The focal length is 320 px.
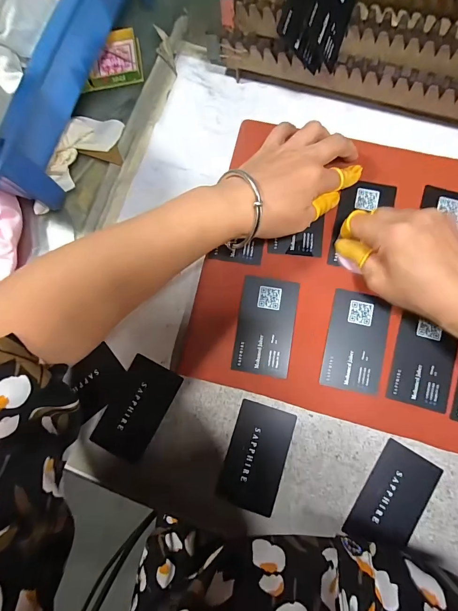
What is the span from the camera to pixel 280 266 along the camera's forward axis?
300mm

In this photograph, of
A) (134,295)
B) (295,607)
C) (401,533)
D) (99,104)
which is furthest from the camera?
(99,104)

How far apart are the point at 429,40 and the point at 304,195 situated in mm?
196

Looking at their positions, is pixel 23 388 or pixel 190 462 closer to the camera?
pixel 23 388

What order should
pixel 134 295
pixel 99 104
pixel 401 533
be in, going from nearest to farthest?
pixel 134 295 < pixel 401 533 < pixel 99 104

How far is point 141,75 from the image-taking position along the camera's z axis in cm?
34.5

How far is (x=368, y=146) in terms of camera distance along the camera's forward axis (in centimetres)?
30.8

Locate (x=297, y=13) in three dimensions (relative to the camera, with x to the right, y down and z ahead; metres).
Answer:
(0.056, -0.238, 0.263)

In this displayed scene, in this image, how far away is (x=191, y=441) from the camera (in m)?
0.288

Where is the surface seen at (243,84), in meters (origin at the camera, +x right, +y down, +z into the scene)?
(0.015, -0.233, 0.339)

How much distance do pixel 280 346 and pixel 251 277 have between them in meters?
0.068

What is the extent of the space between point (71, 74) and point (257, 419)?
1.181ft

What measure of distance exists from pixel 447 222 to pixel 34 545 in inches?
12.69

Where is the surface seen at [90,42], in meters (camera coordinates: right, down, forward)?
(-0.133, -0.252, 0.308)

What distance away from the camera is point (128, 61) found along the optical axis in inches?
13.93

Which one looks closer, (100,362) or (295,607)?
(295,607)

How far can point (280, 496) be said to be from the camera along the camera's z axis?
278mm

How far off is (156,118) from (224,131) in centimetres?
7.6

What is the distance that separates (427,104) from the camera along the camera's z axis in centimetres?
29.3

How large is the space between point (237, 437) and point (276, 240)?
183 millimetres

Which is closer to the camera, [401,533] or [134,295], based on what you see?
[134,295]

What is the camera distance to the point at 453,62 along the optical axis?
292 mm

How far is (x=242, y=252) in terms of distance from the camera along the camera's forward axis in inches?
11.92
